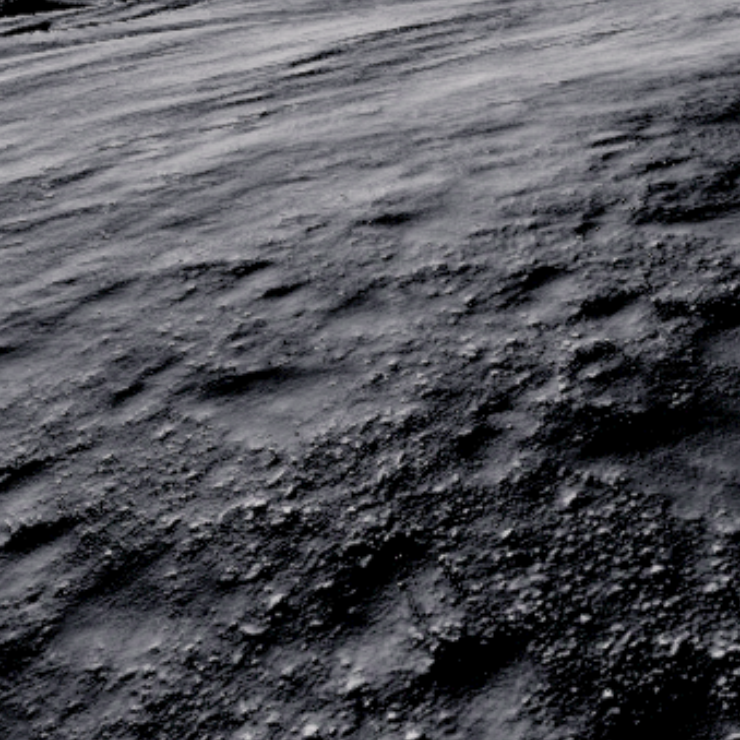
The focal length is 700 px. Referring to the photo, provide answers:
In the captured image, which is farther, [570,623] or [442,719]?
[570,623]

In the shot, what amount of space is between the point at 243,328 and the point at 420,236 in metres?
2.79

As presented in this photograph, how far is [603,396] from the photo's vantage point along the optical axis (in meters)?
6.03

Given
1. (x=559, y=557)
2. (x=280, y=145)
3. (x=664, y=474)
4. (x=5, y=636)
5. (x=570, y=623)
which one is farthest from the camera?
(x=280, y=145)

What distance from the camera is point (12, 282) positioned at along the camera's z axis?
38.8 feet

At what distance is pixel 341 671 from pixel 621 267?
537cm

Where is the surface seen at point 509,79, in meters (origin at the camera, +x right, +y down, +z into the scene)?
(3.45, -7.01, 16.98)

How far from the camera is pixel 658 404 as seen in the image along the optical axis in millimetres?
5786

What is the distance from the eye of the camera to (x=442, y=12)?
36688 millimetres

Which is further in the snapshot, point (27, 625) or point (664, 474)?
point (27, 625)

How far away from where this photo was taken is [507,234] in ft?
29.9

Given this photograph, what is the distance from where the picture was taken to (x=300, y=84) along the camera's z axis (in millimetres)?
23033

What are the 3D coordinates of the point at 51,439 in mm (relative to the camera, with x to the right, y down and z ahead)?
(-3277, 744, 7618)

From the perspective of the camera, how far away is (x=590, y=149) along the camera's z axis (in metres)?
11.3

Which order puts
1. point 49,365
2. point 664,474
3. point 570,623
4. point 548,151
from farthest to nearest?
point 548,151, point 49,365, point 664,474, point 570,623

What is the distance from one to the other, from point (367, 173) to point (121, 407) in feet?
22.0

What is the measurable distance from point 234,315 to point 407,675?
5.56m

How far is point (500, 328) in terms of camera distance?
728 cm

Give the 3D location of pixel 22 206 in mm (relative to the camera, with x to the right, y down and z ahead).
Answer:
(-7385, -3495, 16054)

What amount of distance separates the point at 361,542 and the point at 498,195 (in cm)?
665

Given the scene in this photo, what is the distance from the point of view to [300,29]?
1579 inches

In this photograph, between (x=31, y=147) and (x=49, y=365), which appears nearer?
(x=49, y=365)

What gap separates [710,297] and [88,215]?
11724 millimetres
